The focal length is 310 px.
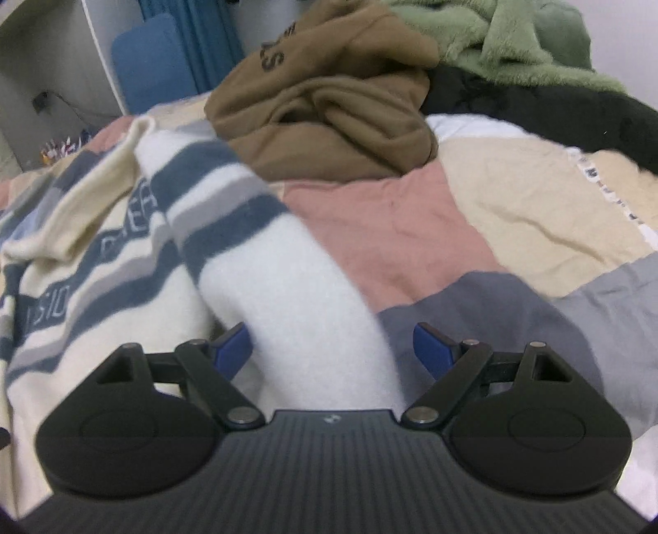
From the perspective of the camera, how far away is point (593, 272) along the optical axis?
17.8 cm

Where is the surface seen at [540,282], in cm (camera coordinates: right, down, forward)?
(15.2, 2.1, 18.7)

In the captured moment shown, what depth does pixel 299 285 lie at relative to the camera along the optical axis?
16.0cm

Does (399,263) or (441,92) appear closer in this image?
(399,263)

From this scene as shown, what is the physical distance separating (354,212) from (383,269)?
7.8 cm

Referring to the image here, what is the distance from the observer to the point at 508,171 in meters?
0.282

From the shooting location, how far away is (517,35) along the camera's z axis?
32.1cm

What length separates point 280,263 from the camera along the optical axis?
0.172 metres

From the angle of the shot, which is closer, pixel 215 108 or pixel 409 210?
pixel 409 210

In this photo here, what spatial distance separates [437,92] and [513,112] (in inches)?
4.51

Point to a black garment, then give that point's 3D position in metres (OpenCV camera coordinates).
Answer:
(534, 107), at (0.284, -0.208, 0.326)

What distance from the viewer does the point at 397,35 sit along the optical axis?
0.323m

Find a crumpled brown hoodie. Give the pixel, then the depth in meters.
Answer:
(329, 102), 0.334 meters

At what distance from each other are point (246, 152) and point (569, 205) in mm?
355

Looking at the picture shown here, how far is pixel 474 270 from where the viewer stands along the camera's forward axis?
191 millimetres

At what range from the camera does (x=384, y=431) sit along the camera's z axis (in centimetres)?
5.1

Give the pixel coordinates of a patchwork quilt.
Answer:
(411, 214)

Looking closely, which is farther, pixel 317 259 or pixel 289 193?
pixel 289 193

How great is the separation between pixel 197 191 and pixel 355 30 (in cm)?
29.8

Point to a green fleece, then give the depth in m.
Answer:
(513, 41), 0.323 m

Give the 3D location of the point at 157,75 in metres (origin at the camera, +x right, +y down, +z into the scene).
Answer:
(-0.821, -0.839, 1.074)
